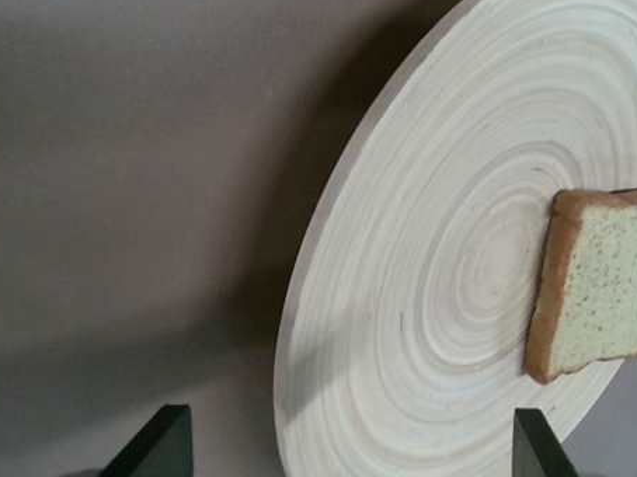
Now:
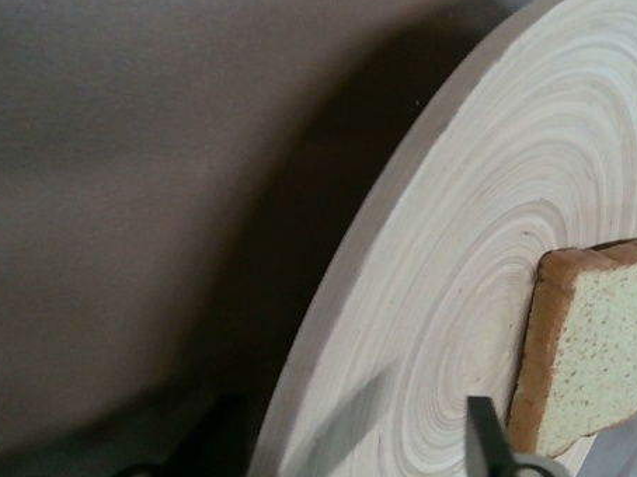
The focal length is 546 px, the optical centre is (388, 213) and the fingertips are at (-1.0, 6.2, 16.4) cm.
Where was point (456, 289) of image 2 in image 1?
[469, 206]
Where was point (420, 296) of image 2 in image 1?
[432, 203]
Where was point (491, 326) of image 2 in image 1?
[507, 247]
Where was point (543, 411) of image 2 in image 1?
[556, 328]
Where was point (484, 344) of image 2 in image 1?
[501, 262]
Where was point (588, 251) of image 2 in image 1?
[603, 192]
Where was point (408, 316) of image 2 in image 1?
[422, 217]
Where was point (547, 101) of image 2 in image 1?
[541, 53]
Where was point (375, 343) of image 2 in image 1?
[390, 230]
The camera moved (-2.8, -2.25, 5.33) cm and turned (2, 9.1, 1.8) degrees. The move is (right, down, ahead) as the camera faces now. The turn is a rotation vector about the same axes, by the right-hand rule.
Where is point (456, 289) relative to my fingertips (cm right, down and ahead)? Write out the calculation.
Same point in image 1: (469, 206)
Lens distortion: small
Corrected for the turn = (469, 206) rotated by (-2, -9.1, -1.8) degrees = (382, 224)
Disparity in x = 382 − 456 = -74 px
Pixels from centre = 382 − 388 = -6 px
Depth = (focal length × move right − pixels from centre × move ahead) ÷ disparity = (546 × (-2.8) − (-6) × 5.33) ÷ (-74) = (-1528.8 − (-31.98)) ÷ (-74) = -1496.82 ÷ (-74) = 20.2 cm
Right of the camera = (x − centre x) × depth ÷ focal length = (456 − 388) × 20.2 ÷ 546 = 2.5 cm
Down from the camera = (y − centre y) × depth ÷ focal length = (289 − 213) × 20.2 ÷ 546 = 2.8 cm
Offset = (right, down, depth) − fingertips = (2.5, 2.8, 20.2) − (-1.0, 6.2, 16.4) = (3.5, -3.4, 3.8) cm
Between the fingers? no
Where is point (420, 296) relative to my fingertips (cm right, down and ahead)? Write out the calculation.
Same point in image 1: (432, 203)
Lens distortion: small
Corrected for the turn = (432, 203) rotated by (-2, -9.1, -1.8) degrees = (345, 222)
Disparity in x = 345 − 420 = -75 px
Pixels from centre = 345 − 388 = -43 px
Depth = (focal length × move right − pixels from centre × move ahead) ÷ disparity = (546 × (-2.8) − (-43) × 5.33) ÷ (-75) = (-1528.8 − (-229.19)) ÷ (-75) = -1299.61 ÷ (-75) = 17.3 cm
Right of the camera = (x − centre x) × depth ÷ focal length = (420 − 388) × 17.3 ÷ 546 = 1.0 cm
Down from the camera = (y − centre y) × depth ÷ focal length = (296 − 213) × 17.3 ÷ 546 = 2.6 cm
Offset = (right, down, depth) − fingertips = (1.0, 2.6, 17.3) − (-1.0, 6.2, 16.4) = (2.0, -3.6, 0.9) cm
Between the fingers? no
